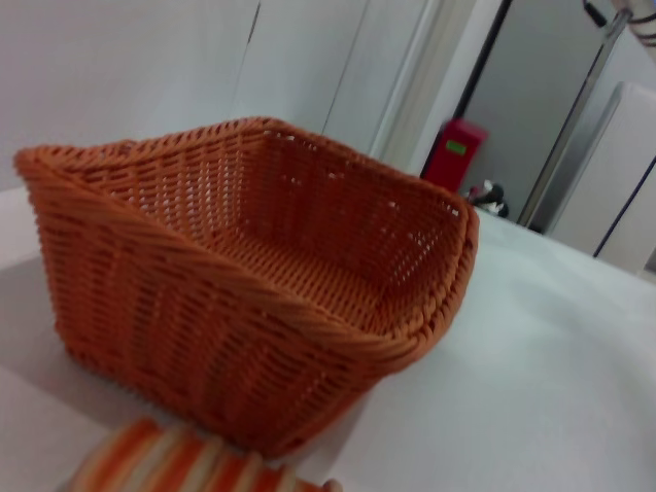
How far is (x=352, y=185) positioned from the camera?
1.622 ft

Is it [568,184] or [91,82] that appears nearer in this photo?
[91,82]

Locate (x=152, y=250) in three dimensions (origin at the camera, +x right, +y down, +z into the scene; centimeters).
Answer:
(-6.9, 0.2, 24.8)

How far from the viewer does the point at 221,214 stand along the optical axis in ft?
1.539

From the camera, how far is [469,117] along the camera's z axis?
10.692ft

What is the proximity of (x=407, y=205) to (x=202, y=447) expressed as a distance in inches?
11.55

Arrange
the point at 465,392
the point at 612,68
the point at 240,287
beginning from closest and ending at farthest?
the point at 240,287 < the point at 465,392 < the point at 612,68

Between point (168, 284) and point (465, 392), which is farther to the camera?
point (465, 392)

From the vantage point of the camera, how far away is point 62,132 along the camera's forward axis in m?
0.479

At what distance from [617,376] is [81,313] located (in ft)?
1.404

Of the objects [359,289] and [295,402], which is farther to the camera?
[359,289]

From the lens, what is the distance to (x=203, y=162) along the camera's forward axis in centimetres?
42.7

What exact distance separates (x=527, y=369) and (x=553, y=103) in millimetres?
2901

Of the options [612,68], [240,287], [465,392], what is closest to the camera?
[240,287]

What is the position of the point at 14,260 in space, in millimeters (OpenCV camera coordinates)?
(-187, 9, 377)

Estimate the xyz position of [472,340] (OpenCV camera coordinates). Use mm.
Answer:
(112, 74, 492)

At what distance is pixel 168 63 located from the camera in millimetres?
568

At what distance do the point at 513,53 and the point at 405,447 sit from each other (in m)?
3.090

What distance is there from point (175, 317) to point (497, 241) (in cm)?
58.1

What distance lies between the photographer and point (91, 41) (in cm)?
46.7

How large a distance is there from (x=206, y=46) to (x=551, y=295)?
0.430 metres

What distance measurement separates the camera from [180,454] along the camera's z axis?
0.735ft

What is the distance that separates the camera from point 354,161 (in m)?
0.491
